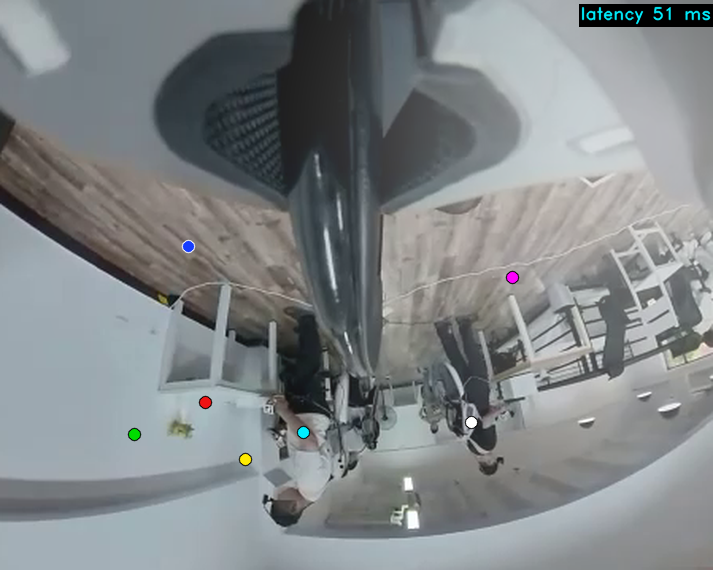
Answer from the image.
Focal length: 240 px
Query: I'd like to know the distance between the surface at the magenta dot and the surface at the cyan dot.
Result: It's about 2.20 metres.
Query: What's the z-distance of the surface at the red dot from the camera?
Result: I'd say 1.69 metres.
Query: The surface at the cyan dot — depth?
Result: Around 1.41 metres.
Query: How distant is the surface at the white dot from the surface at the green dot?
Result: My estimate is 2.99 metres.
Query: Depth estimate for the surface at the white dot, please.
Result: Roughly 2.16 metres from the viewpoint.
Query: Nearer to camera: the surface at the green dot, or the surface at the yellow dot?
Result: The surface at the green dot.
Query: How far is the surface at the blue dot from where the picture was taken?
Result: 1.26 metres, roughly.
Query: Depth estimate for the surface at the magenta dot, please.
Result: The surface at the magenta dot sits about 2.04 metres away.
